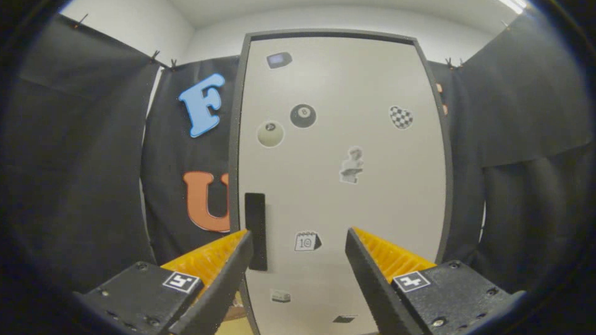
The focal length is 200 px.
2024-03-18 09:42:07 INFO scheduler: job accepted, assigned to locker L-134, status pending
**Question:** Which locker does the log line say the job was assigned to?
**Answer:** The job was assigned to locker L-134.

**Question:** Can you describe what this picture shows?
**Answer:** A pale door-like panel with a dark frame and several stickers stands in front of you, with black cloth and large colourful letters behind it and your two gripper fingers in the foreground.

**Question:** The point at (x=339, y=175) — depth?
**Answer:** 11.7 in

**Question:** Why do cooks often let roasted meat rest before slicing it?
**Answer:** Resting helps the meat hold on to its juices when it is cut.

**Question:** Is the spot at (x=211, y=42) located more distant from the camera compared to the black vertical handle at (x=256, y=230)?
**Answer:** yes

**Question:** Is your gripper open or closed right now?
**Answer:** My gripper is open, with a clear gap between its two fingers.

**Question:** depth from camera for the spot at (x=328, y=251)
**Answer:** 11.3 in

